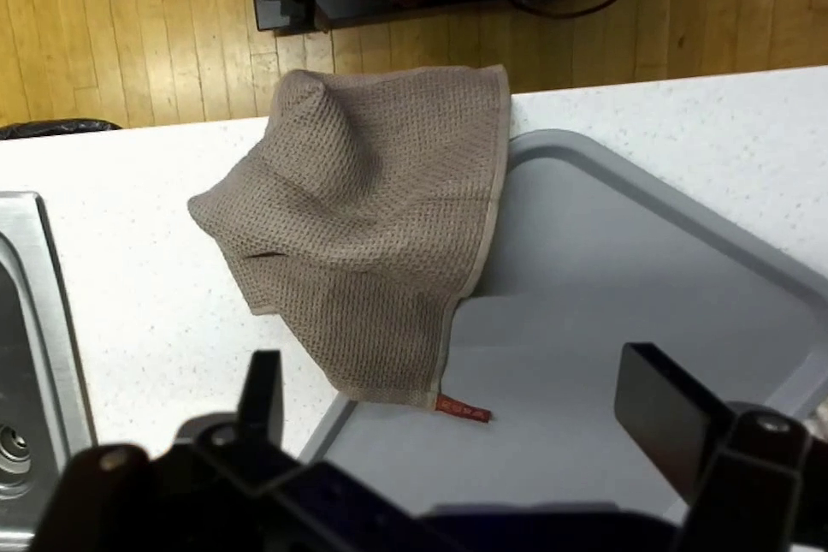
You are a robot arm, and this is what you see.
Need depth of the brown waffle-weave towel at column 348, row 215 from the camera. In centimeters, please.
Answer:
44.9 centimeters.
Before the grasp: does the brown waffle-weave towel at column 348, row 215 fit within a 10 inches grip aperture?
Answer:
Yes.
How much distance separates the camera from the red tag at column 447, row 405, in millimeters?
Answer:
516 millimeters.
